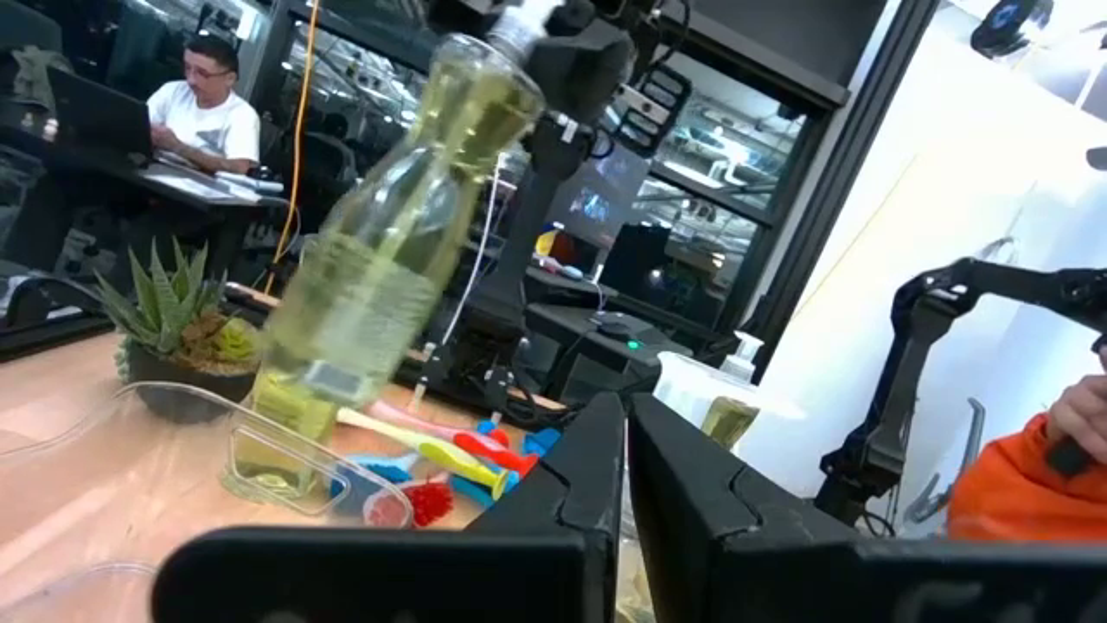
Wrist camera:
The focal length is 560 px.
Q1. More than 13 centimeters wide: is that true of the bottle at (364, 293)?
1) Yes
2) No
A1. 2

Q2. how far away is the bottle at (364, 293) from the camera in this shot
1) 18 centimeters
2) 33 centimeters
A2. 2

